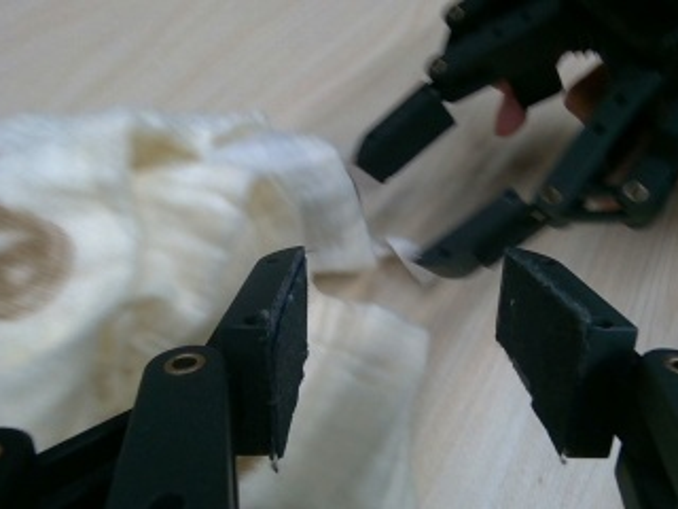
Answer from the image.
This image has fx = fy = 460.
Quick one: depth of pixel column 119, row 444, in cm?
6.6

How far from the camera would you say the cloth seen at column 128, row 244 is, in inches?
6.7

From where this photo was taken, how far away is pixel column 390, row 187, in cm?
21.3

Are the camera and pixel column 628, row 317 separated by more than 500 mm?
no

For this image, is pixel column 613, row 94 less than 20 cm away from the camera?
yes

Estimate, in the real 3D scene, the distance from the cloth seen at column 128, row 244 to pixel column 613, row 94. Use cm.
16.8

